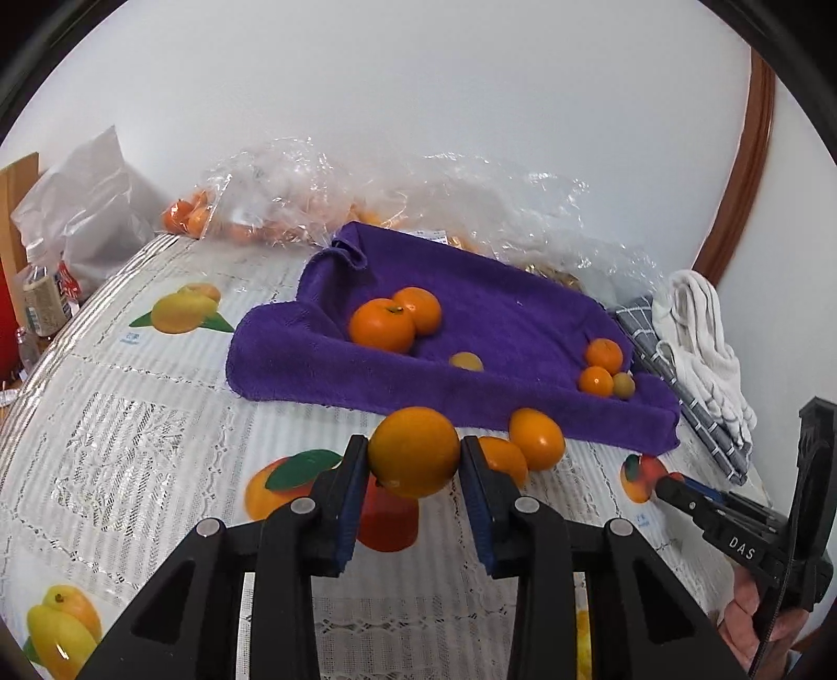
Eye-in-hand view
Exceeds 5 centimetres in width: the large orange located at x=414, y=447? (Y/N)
N
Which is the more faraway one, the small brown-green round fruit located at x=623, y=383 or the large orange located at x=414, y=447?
the small brown-green round fruit
